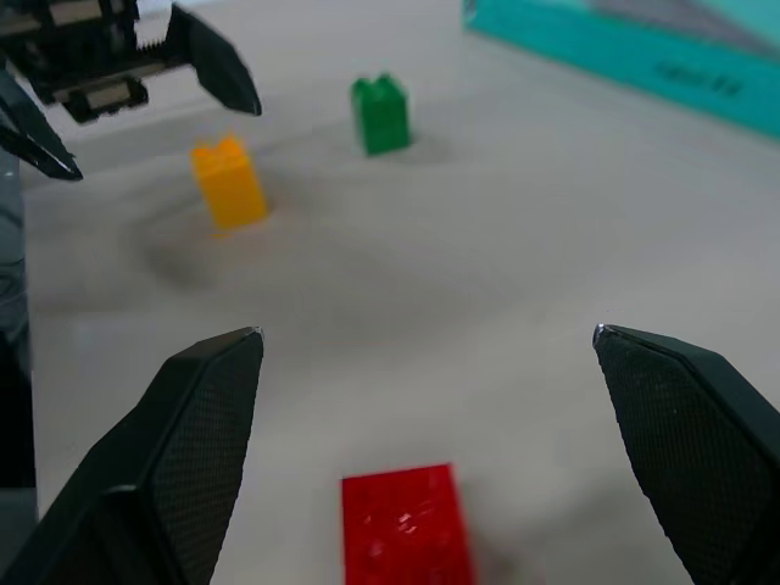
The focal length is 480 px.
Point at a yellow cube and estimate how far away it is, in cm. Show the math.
Pixel: (226, 177)
Edges: (214, 147), (245, 225)
Apparent span = √((245 − 214)² + (225 − 147)²) = 84 px
Physical span ≈ 4.4 cm
Distance = focal length × physical span / apparent span = 480 × 4.4 / 84 = 25.1 cm
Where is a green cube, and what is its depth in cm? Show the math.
Pixel: (380, 112)
Edges: (375, 81), (387, 152)
Apparent span = √((387 − 375)² + (152 − 81)²) = 72 px
Physical span ≈ 4.4 cm
Distance = focal length × physical span / apparent span = 480 × 4.4 / 72 = 29.3 cm
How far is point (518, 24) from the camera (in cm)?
41.6
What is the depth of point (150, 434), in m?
0.06
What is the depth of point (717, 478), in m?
0.07
